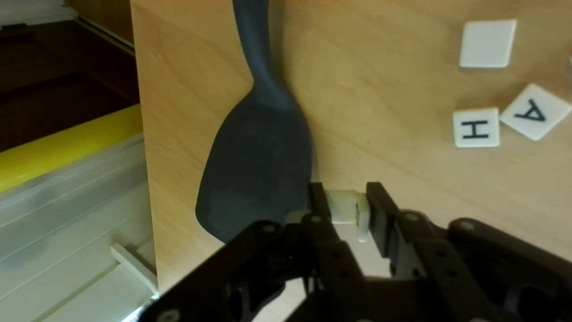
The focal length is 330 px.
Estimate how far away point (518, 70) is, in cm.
14.1
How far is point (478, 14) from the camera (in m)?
0.139
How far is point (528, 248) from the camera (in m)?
0.106
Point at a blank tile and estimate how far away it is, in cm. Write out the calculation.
Pixel: (488, 44)
Endpoints: (487, 68), (488, 20)
Apparent span = sqrt((488 - 487)^2 + (68 - 20)^2) = 48 px
Actual span: about 1.9 cm
Depth = focal length * actual span / apparent span = 330 * 1.9 / 48 = 13.1 cm
